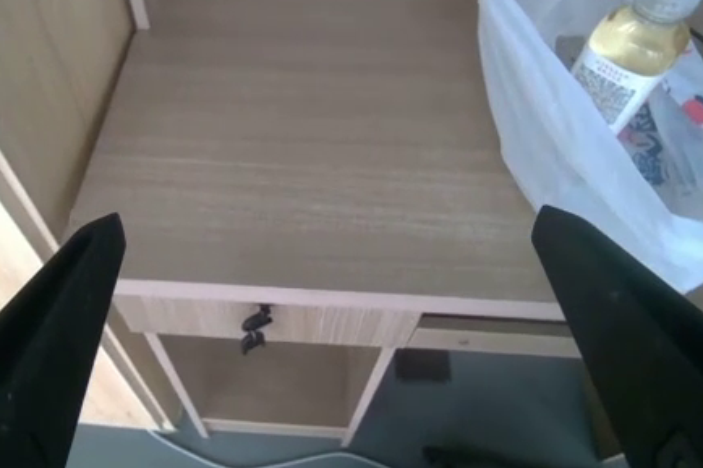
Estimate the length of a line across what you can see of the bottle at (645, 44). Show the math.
Real size ≈ 5.6 cm
Edges: (608, 16), (671, 64)
Apparent size = √((671 - 608)² + (64 - 16)²) = 79 px
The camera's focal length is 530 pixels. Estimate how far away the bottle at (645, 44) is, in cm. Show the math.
Depth = focal length · real size / apparent size = 530 · 5.6 / 79 = 37.6 cm
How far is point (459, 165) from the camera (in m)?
0.490
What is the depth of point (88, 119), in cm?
50.5
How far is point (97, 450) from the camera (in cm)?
102.0
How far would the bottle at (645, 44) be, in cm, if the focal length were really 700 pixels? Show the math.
Depth = focal length · real size / apparent size = 700 · 5.6 / 79 = 49.6 cm
